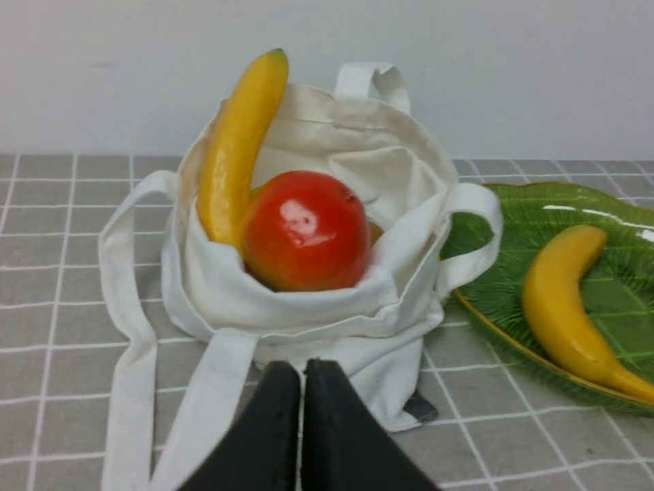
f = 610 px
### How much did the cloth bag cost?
The photo doesn't show what the bag cost, so I can't tell.

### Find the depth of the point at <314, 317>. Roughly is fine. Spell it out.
Fourteen inches.

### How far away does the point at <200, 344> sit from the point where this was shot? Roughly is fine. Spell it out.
Fifteen inches.

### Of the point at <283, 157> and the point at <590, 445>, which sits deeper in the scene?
The point at <283, 157>.

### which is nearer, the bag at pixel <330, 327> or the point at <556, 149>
The bag at pixel <330, 327>.

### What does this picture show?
It shows a gripper in front of an open white bag with red and yellow produce in it, next to a green dish with a yellow banana-shaped item, all on a tiled counter.

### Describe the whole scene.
A white cloth bag sits open on a grey tiled surface, holding a round red fruit or vegetable and a long yellow item that looks like a banana. To its right is a green leaf-patterned dish with another banana-like item on it. Dark gripper fingers reach in from the bottom, and a plain pale wall is behind.

